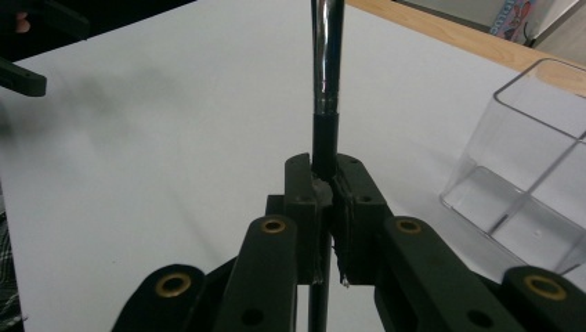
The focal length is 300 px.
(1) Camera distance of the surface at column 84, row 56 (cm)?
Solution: 43.0 cm.
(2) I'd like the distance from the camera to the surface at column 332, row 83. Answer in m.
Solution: 0.086 m.
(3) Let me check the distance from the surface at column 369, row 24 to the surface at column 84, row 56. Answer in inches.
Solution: 16.3 in.
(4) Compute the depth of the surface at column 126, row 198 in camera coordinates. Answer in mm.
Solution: 265 mm.
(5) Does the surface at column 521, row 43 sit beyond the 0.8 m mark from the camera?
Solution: Yes.
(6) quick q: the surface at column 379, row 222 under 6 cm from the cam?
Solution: No.
